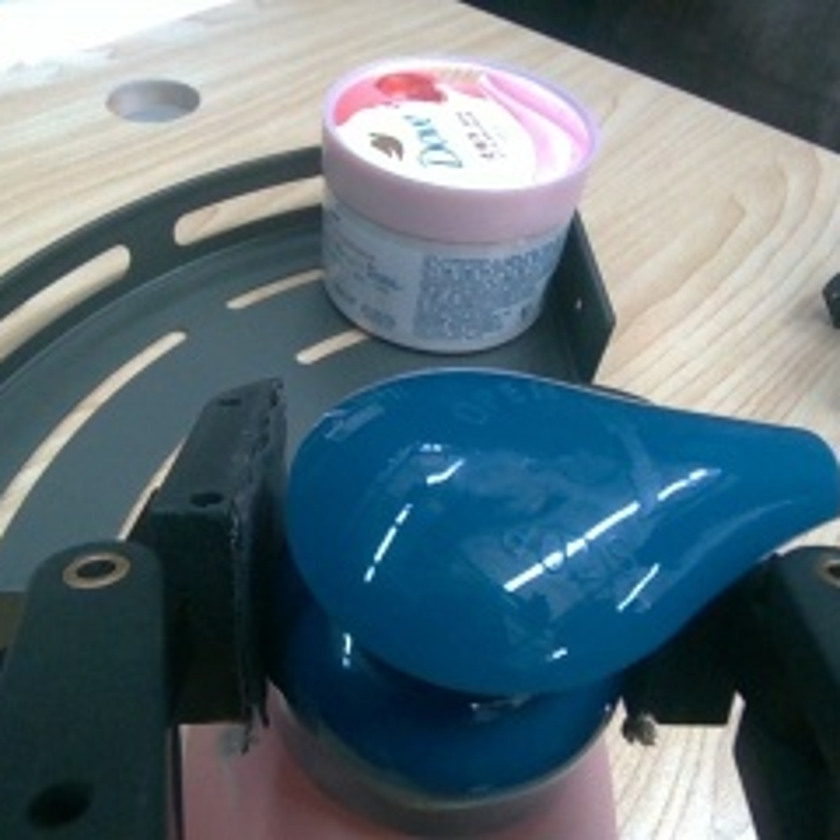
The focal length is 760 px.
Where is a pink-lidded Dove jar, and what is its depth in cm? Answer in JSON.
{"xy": [456, 141], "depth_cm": 25.4}
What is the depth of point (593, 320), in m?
0.262
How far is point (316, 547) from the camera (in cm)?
7.1
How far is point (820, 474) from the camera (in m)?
0.077
